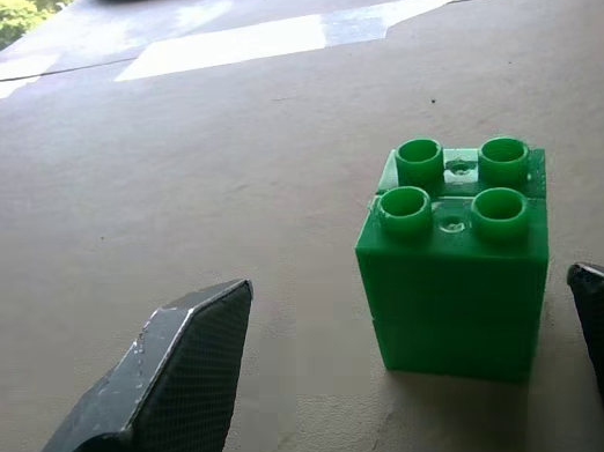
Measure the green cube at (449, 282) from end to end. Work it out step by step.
True size ≈ 4.7 cm
Endpoints: (439, 374), (464, 148)
Size in the image = √((464 - 439)² + (374 - 148)²) = 227 px
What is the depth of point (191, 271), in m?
0.14
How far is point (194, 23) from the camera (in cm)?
32.0
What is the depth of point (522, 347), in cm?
8.3
